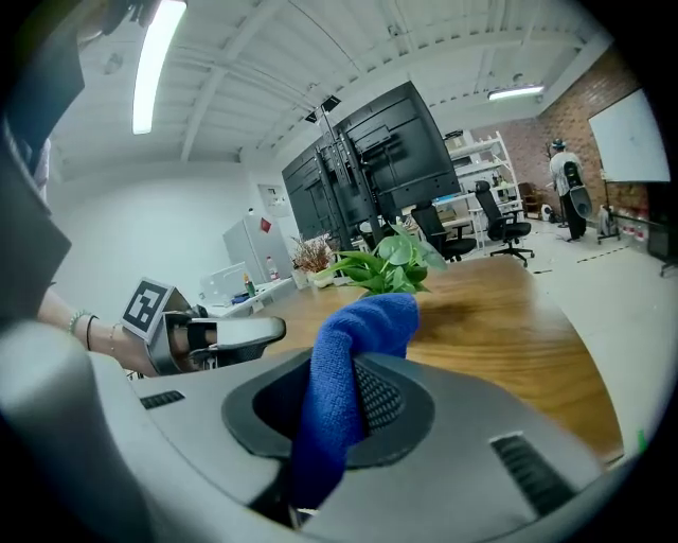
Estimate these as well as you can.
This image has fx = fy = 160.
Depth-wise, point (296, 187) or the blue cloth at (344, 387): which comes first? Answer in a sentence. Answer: Of the two, point (296, 187) and the blue cloth at (344, 387), the one nearest the camera is the blue cloth at (344, 387).
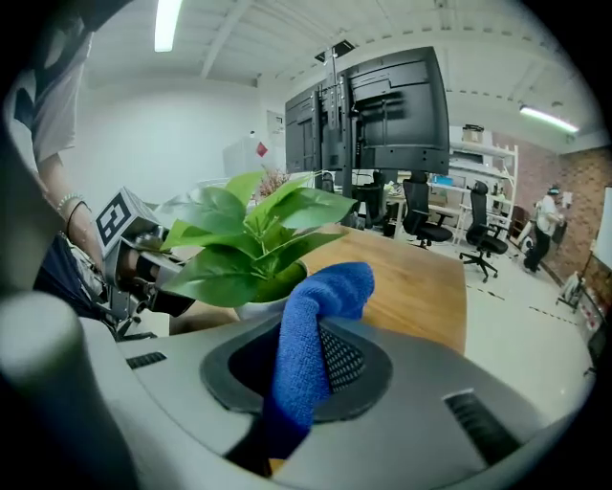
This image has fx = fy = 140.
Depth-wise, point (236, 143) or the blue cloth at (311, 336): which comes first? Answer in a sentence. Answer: Of the two, point (236, 143) and the blue cloth at (311, 336), the one nearest the camera is the blue cloth at (311, 336).
